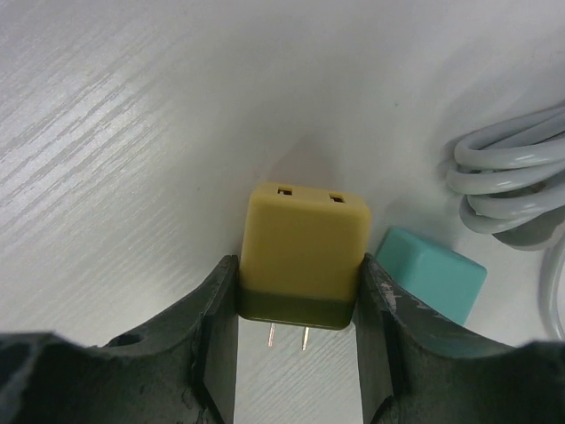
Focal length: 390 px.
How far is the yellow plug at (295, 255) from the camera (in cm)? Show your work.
Physical span ≈ 3.8 cm
Edges: (243, 248), (359, 264)
Span in pixels = sqrt((359 - 243)^2 + (264 - 248)^2) = 117 px
Distance = focal length * physical span / span in pixels = 390 * 3.8 / 117 = 12.7 cm
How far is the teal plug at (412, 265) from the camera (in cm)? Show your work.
Physical span ≈ 4.3 cm
Edges: (378, 248), (475, 297)
Span in pixels = sqrt((475 - 378)^2 + (297 - 248)^2) = 109 px
Distance = focal length * physical span / span in pixels = 390 * 4.3 / 109 = 15.4 cm
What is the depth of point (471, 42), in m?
0.153
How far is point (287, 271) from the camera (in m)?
0.124
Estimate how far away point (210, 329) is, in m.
0.082
